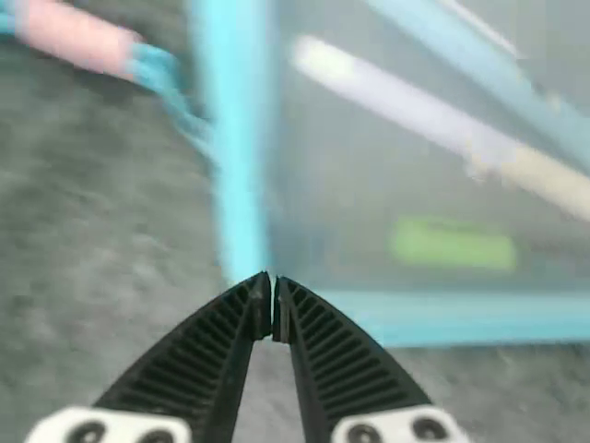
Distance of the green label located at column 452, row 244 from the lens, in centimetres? 15.4 cm
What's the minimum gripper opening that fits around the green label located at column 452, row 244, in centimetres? 1.8 cm
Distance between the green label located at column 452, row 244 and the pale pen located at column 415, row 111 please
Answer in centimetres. 5.0 cm
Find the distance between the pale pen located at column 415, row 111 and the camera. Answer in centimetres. 14.3 cm
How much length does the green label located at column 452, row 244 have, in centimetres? 4.8 cm
